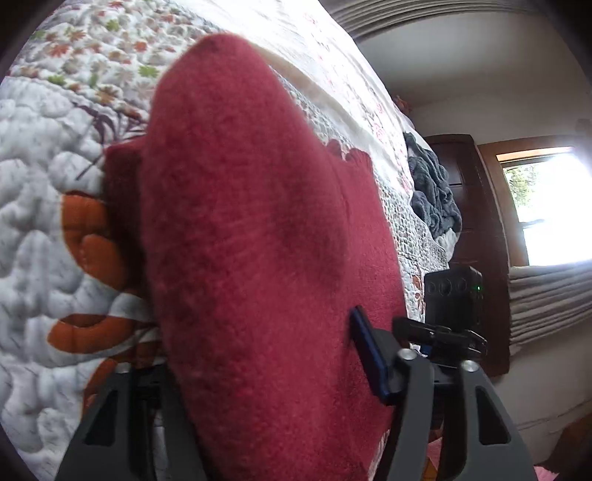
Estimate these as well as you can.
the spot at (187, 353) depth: 5.2 centimeters
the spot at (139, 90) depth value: 7.5 centimeters
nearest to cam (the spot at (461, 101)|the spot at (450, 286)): The spot at (450, 286)
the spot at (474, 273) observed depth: 20.0 centimeters
